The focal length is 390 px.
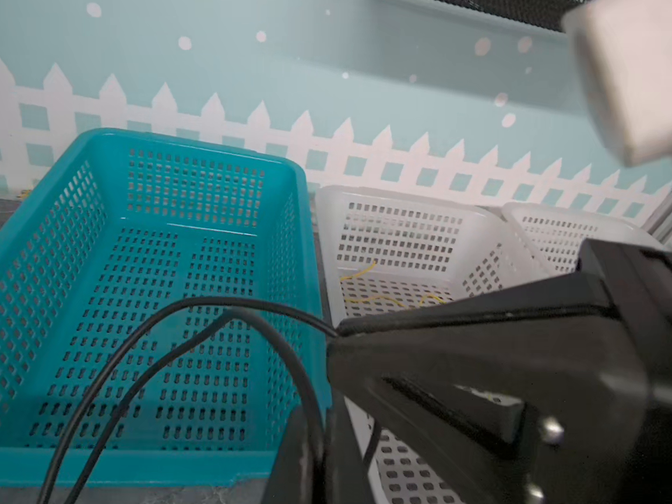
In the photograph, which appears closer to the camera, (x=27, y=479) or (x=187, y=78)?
(x=27, y=479)

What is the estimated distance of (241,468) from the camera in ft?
0.785

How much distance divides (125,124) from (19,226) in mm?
212

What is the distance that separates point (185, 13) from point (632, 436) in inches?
19.22

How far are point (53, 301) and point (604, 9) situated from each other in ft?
1.428

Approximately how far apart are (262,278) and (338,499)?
41.8 cm

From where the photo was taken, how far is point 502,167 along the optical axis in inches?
24.70

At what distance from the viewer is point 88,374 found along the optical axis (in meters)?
0.348

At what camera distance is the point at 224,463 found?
0.779 feet

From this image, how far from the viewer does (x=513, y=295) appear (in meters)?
0.119

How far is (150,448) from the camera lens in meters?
0.326

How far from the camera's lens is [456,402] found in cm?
13.5

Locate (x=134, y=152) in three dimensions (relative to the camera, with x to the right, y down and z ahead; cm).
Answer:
(-24.4, -11.4, 45.0)

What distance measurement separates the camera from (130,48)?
41.9cm

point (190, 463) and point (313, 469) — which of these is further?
point (190, 463)

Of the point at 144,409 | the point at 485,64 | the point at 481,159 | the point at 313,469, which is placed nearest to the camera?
the point at 313,469

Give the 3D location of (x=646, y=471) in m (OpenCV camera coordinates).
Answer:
(0.065, 0.042, 0.091)

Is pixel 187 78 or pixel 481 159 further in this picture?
pixel 481 159

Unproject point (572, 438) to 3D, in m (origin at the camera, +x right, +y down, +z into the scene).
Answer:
(0.052, 0.038, 0.096)

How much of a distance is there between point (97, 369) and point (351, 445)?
0.355 meters

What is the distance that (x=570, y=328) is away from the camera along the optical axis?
0.100 meters

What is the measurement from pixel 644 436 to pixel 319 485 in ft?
0.219

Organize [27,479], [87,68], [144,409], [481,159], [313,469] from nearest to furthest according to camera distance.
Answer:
[313,469]
[27,479]
[144,409]
[87,68]
[481,159]
